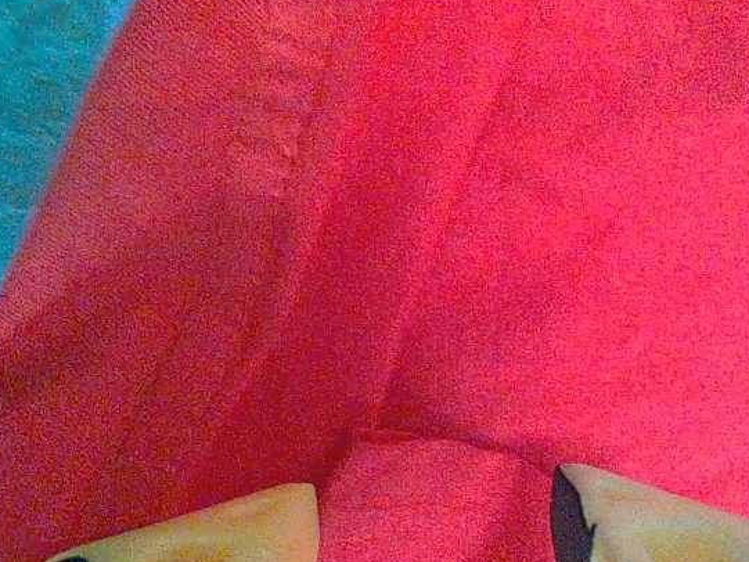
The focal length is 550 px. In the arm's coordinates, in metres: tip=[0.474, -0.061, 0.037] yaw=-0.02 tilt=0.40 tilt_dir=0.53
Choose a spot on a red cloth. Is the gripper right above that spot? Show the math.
Red cloth: at (533, 215)
Going straight down, the gripper lands at: (400, 439)
Error right in the image: about 0.029 m
Error up in the image: about 0.045 m
Image right, in the arm's axes = (cos(yaw), sin(yaw)) = (cos(-0.02), sin(-0.02)) = (1.000, -0.020)
Image up, in the arm's axes = (-sin(yaw), cos(yaw)) = (0.020, 1.000)
Move = error right * image right + error up * image up = 0.029 * (1.000, -0.020) + 0.045 * (0.020, 1.000) = (0.030, 0.044) m
Goal = tip + move = (0.474, -0.061) + (0.030, 0.044) = (0.504, -0.017) m
Distance to move = sqrt(0.030^2 + 0.044^2) = 0.053 m
Lined up (within 0.02 m)? 0.053 >= 0.02, so no
